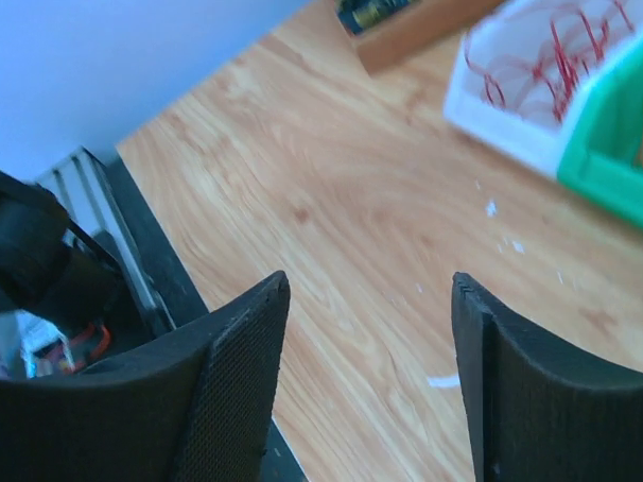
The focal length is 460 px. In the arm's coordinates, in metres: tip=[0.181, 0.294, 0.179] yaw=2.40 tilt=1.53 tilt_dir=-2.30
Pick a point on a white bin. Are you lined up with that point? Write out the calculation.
White bin: pixel (494, 110)
Spot straight below the gripper: (464, 422)
Gap right in the picture ≈ 0.055 m
Gap up in the picture ≈ 0.215 m
Picture right, in the arm's axes = (cos(yaw), sin(yaw)) = (cos(2.40), sin(2.40)) = (-0.737, 0.675)
Picture up, in the arm's axes = (-sin(yaw), cos(yaw)) = (-0.675, -0.737)
Move = gap right × picture right + gap up × picture up = 0.055 × (-0.737, 0.675) + 0.215 × (-0.675, -0.737) = (-0.186, -0.121) m
Goal = tip + move = (0.181, 0.294) + (-0.186, -0.121) = (-0.005, 0.173) m
Length of the move = √((-0.186)² + (-0.121)²) = 0.222 m
Lined up (within 0.02 m)? 0.222 ≥ 0.02, so no
